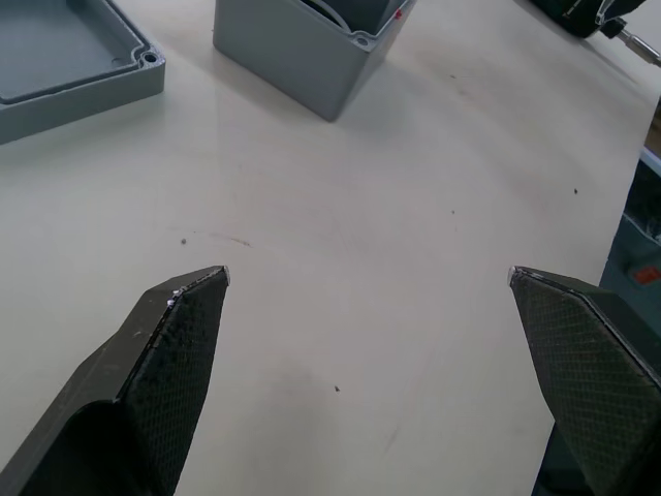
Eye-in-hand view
Q: distance between the lid at pixel <62, 62> and the box at pixel <301, 42>, in inches? Digits only.
=> 4.0
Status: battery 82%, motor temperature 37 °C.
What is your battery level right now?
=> My battery is at 82%.
What is the distance between the camera and the box at pixel <301, 42>, in inches? Digits only.
=> 7.2
Need to know how much deeper point <353, 118> is than point <147, 54>. Use inches. Digits only.
=> 2.0
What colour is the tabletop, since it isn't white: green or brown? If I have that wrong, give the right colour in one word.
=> White
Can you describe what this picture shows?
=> Two grey plastic pieces, one deep like a box and one shallow like a lid, sit near the far edge of a pale, slightly marked tabletop, with my two dark gripper fingers spread open in front and a dark object with a metal tip at the top right.
If I'm looking through this camera, how far away is point <352, 124>, in inches? Digits only.
=> 8.6
